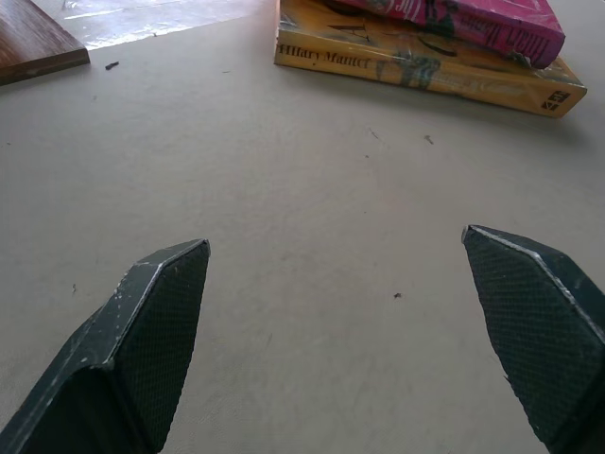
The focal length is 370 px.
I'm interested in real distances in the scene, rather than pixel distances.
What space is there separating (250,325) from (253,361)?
14 mm

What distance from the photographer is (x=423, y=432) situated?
0.131 metres

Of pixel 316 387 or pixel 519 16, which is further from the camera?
pixel 519 16

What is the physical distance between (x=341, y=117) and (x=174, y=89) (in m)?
0.106

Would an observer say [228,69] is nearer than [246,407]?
No

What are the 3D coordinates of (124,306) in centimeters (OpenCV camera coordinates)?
(-3.1, 1.4, 6.5)

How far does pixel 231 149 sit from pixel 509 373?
0.549 ft

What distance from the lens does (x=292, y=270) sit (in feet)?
0.546

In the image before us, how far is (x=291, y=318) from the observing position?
0.502 ft

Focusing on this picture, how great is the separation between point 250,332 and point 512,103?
0.863ft

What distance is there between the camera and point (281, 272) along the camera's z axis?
0.541ft

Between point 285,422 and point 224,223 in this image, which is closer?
point 285,422

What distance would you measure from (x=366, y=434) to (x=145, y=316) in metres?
0.100

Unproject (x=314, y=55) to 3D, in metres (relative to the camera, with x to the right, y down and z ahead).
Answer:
(0.008, -0.118, 0.253)

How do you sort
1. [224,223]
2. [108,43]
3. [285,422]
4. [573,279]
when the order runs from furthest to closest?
[108,43] → [224,223] → [285,422] → [573,279]

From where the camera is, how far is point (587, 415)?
0.060 m

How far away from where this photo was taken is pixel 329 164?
0.211m

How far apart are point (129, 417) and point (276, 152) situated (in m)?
0.166

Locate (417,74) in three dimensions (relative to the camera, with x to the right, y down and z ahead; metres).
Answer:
(0.082, -0.110, 0.264)

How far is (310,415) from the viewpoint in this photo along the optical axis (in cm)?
13.1

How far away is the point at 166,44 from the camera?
25.5 centimetres

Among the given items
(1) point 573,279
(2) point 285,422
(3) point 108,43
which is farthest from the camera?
(3) point 108,43

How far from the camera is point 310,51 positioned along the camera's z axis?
0.251 m
